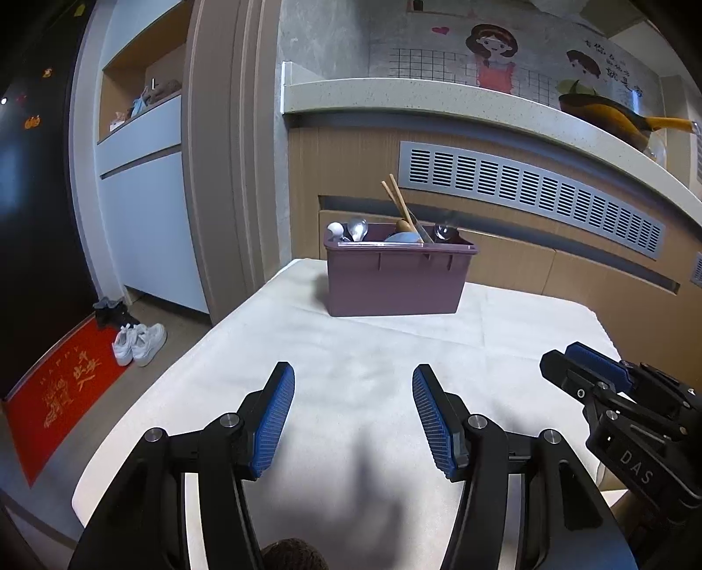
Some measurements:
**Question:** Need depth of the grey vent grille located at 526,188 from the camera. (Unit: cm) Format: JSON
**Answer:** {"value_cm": 34}

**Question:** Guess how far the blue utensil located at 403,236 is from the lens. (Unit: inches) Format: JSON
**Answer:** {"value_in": 12}

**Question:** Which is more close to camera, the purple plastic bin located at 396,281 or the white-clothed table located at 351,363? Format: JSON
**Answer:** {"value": "white-clothed table"}

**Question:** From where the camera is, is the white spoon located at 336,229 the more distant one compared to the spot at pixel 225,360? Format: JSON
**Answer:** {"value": true}

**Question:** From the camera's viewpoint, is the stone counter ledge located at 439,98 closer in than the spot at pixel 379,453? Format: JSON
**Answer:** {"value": false}

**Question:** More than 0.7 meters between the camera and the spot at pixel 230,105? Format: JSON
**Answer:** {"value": false}

